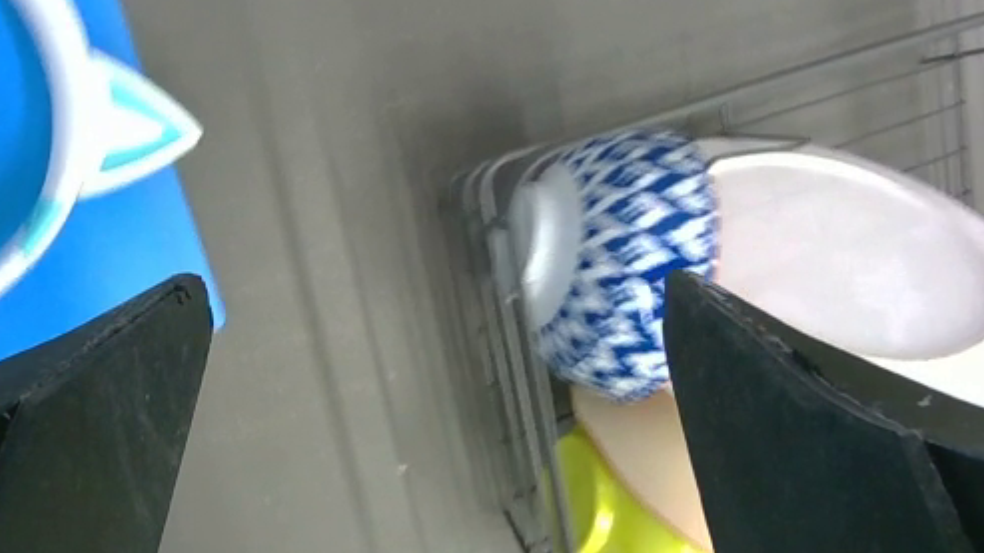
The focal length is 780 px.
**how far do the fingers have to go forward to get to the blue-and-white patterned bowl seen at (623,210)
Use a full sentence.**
Counting only the direction the gripper points, the blue-and-white patterned bowl seen at (623,210) is ahead of the jaw tips by 100 millimeters.

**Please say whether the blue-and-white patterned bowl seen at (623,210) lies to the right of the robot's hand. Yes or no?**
yes

